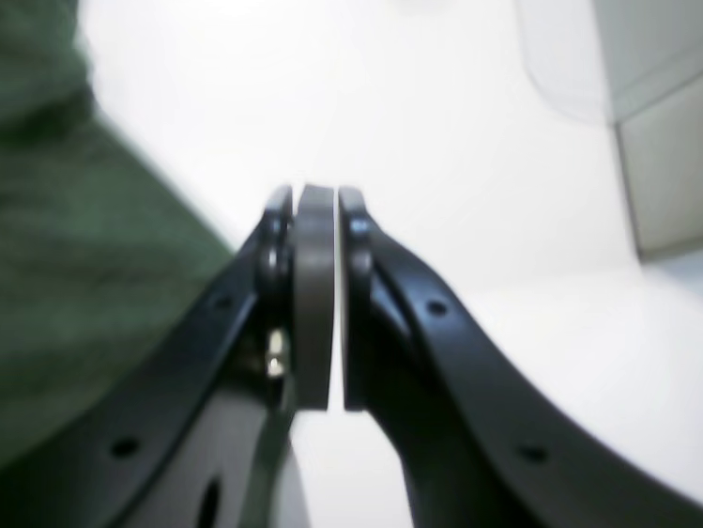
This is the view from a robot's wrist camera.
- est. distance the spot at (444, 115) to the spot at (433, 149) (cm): 2.4
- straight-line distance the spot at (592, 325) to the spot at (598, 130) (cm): 12.9
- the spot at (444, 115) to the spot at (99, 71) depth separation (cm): 7.0
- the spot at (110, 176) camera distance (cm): 21.0
